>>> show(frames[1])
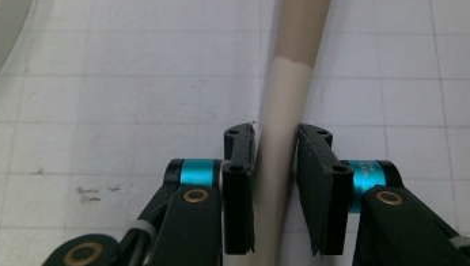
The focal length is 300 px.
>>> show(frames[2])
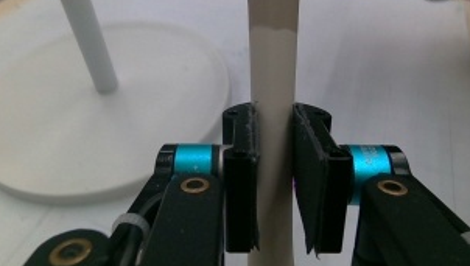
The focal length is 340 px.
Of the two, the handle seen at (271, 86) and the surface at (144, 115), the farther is the surface at (144, 115).
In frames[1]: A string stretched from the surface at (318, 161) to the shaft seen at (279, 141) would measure twenty-one millimetres.
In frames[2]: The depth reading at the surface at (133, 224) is sixty-seven millimetres.
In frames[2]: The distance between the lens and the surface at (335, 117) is two hundred seventy-three millimetres.
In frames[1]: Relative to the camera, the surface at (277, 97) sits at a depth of one hundred millimetres.
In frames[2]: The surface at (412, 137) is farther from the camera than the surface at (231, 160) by one hundred eighty-four millimetres.
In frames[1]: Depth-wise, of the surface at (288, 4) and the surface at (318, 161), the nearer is the surface at (318, 161).
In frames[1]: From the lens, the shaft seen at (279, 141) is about ninety-five millimetres away.
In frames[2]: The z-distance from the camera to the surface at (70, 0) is two hundred twenty millimetres.
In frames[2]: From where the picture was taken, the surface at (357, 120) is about two hundred seventy millimetres away.
